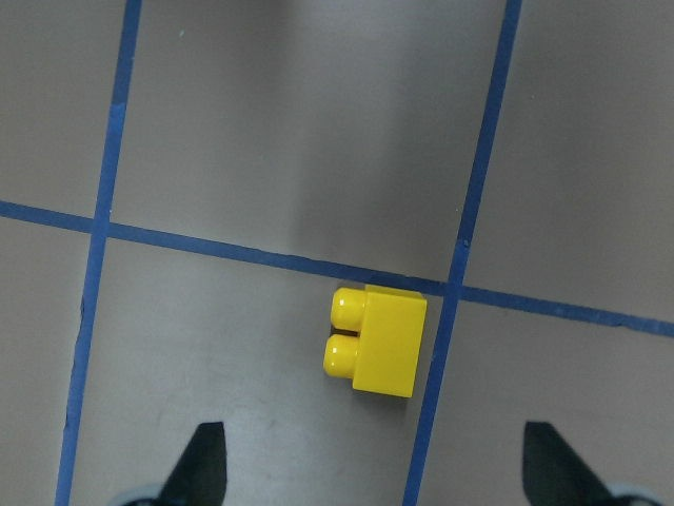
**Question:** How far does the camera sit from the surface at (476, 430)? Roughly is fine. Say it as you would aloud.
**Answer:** Three hundred thirty-eight millimetres.

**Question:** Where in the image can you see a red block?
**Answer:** Not in the image.

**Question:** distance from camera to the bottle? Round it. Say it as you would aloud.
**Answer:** Can't see any bottle.

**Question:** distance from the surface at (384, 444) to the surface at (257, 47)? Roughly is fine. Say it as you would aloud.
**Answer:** Two hundred seventy-eight millimetres.

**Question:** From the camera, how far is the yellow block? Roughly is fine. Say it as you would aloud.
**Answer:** Three hundred millimetres.

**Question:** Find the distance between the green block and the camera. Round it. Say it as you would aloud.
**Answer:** No green block visible.

